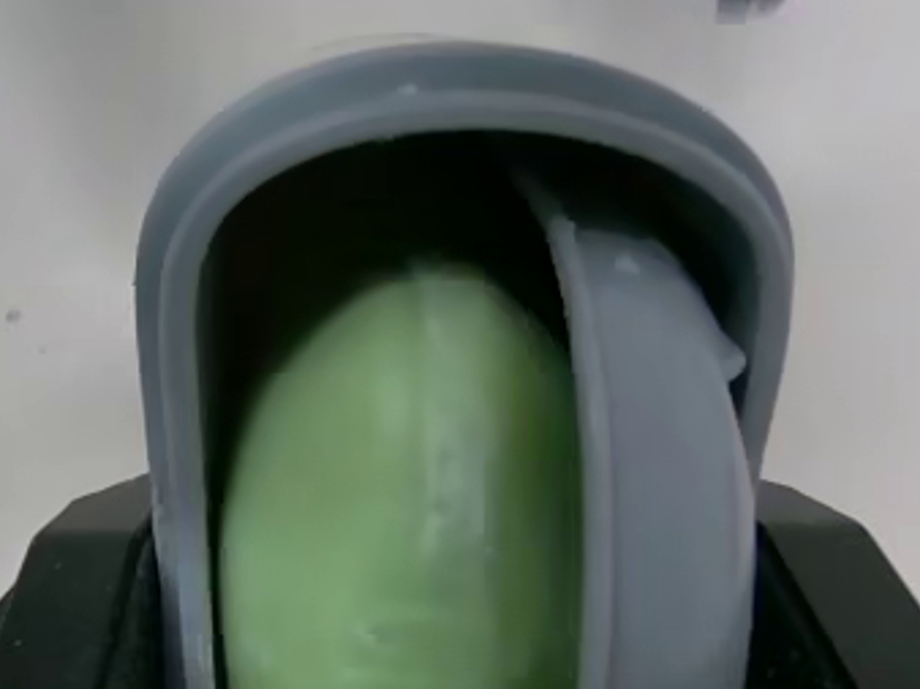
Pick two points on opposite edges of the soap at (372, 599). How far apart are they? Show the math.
Physical size ~ 2.2 cm
Edges: (219, 599), (578, 599)
Size in the image = 578 - 219 = 359 px
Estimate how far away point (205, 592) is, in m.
0.067
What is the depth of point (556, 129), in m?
0.060
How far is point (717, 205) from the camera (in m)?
0.072
